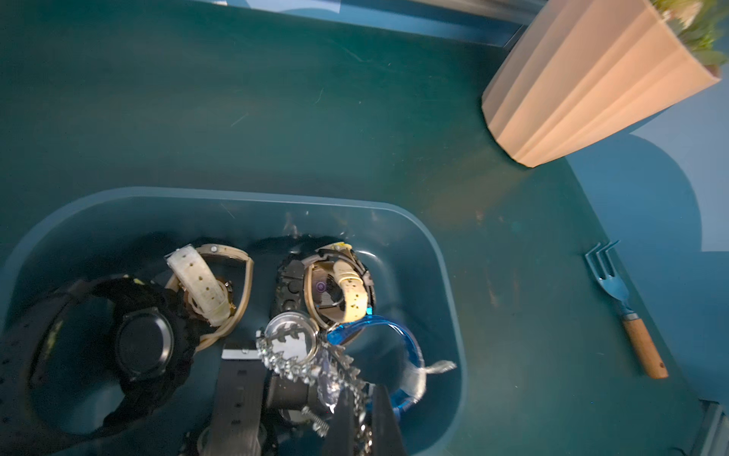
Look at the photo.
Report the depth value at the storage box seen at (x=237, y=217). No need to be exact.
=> 0.17m
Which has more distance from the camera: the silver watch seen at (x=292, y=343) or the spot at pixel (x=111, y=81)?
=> The spot at pixel (x=111, y=81)
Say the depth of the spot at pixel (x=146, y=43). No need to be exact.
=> 0.22m
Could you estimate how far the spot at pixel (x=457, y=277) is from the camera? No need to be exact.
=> 0.29m
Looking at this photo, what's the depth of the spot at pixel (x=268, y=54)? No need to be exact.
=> 0.27m
